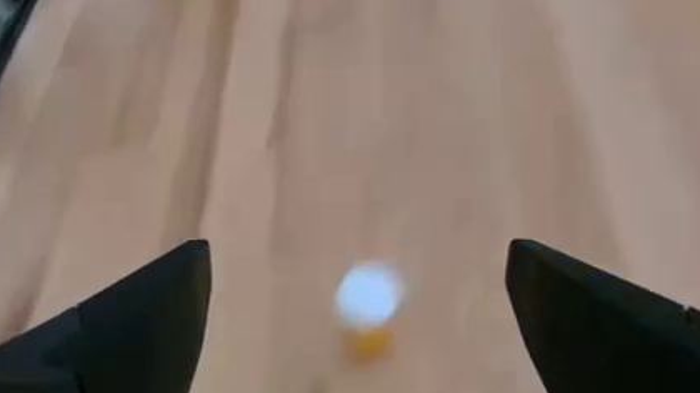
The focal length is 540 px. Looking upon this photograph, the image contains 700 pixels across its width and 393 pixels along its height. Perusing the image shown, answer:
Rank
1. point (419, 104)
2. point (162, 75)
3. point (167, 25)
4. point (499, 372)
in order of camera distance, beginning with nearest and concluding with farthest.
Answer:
point (499, 372) → point (419, 104) → point (162, 75) → point (167, 25)

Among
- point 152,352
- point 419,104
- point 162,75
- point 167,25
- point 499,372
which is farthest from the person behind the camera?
point 167,25

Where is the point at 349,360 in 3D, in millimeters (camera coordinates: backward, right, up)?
(-277, -1, -82)

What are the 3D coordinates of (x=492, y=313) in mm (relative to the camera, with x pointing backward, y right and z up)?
(-286, 72, -60)

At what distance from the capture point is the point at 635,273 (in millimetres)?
294

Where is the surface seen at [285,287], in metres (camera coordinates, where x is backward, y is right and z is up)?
(-0.298, -0.036, -0.050)

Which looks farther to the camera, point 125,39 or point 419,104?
point 125,39

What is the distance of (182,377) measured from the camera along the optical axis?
0.292ft

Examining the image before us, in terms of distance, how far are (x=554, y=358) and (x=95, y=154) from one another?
0.333 metres

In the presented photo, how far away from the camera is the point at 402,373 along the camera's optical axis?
0.273 metres

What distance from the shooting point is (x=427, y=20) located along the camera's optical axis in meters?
0.398

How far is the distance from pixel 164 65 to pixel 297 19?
107mm

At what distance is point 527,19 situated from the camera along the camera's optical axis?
39.3cm

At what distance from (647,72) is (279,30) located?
254mm

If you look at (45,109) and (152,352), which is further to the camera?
(45,109)

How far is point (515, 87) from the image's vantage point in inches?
14.26

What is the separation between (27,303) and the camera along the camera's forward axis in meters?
0.299

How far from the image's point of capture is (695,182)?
0.320 meters

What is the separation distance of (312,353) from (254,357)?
3.0 centimetres

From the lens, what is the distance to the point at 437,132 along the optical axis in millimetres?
346

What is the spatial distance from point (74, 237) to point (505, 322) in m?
0.253

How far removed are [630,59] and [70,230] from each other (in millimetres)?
379

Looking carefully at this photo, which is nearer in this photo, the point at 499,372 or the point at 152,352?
the point at 152,352
